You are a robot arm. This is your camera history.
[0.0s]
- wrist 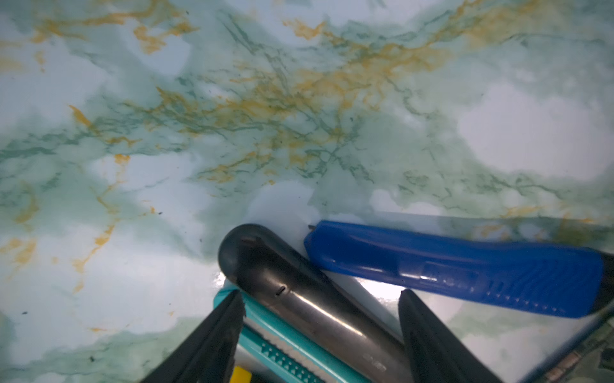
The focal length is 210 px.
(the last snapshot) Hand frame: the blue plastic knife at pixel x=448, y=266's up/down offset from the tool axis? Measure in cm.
up by 0.8 centimetres
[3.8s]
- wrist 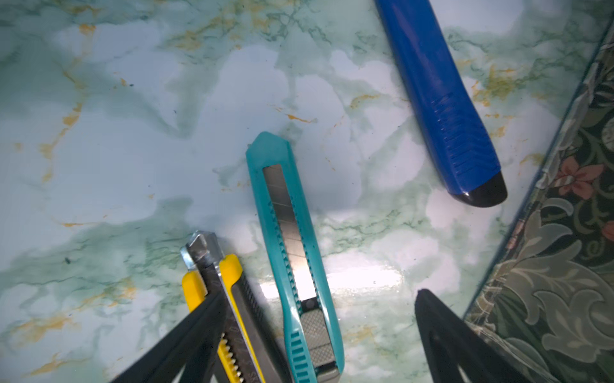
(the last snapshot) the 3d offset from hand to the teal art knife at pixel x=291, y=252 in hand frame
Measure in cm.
left by 1.4 centimetres / up by 0.1 centimetres / forward by 2.6 centimetres
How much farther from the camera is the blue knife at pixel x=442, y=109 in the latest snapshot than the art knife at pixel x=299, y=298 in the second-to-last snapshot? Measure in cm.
2.5 centimetres
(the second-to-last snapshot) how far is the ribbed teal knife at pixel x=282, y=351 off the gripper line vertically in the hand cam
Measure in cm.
down by 4.1 centimetres
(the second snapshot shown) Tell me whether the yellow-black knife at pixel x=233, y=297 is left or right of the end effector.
left
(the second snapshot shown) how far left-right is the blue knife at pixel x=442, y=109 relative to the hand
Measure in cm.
right by 7.1 centimetres
